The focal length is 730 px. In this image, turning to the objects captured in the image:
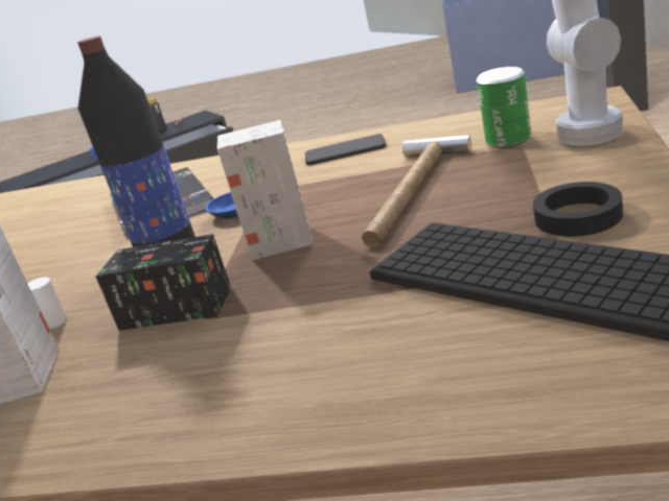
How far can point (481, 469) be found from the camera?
22.25 inches

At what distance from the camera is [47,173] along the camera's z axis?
2.329 m

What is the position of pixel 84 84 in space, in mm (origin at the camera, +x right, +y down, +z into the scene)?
(-318, -212, 946)

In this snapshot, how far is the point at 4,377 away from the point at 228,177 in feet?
1.123

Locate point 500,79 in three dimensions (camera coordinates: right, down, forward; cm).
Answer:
(25.1, -25.9, 109.7)

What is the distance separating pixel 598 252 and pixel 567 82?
1.324ft

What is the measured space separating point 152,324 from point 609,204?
0.557 m

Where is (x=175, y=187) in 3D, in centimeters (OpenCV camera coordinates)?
(-22.0, -8.7, 102.3)

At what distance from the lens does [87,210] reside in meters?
1.344

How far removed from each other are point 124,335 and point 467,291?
0.409 meters

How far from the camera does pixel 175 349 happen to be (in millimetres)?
822

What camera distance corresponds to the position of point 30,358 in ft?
2.625

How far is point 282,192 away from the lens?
0.949 m

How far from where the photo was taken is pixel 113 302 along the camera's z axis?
2.862 feet

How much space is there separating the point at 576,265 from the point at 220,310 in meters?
0.410

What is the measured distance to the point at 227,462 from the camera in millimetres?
628

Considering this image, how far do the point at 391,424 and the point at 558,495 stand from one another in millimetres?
814

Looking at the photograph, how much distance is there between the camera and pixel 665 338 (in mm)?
629
